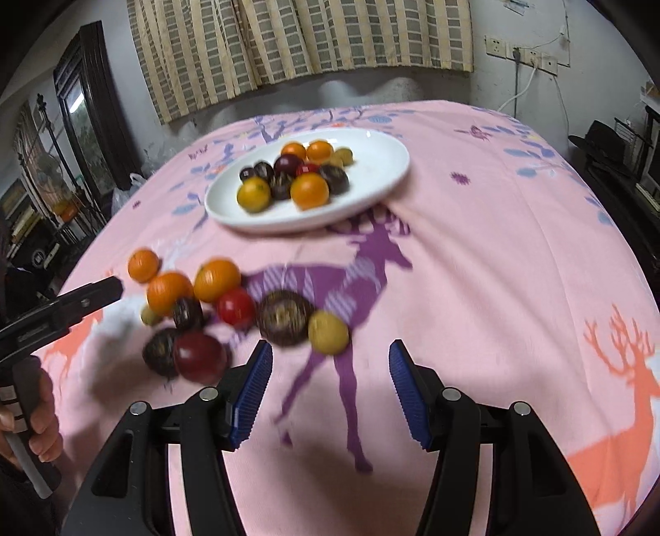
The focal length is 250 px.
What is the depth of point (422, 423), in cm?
6.9
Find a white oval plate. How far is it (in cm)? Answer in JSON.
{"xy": [371, 149], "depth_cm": 31.6}
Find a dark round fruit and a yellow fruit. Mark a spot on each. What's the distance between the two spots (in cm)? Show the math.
Dark round fruit: at (285, 317), depth ≈ 16.3 cm
Yellow fruit: at (328, 332), depth ≈ 15.0 cm
Offset across the image ≈ 2.9 cm
Depth offset = 16.3 − 15.0 = 1.3 cm
Total distance = √(offset across the image² + depth offset²) = √(2.9² + 1.3²) = 3.2 cm
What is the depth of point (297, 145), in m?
0.315
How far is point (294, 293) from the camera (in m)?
0.173
